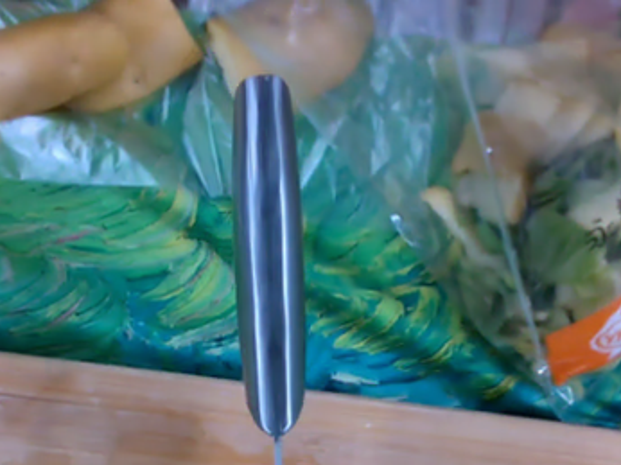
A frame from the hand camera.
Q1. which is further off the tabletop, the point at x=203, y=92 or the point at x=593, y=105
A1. The point at x=593, y=105.

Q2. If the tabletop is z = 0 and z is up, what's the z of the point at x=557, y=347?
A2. 3.8 cm.

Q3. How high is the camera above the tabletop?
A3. 36.9 cm.

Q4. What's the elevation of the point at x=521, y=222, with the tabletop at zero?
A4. 2.5 cm.

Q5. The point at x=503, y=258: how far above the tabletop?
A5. 2.4 cm.

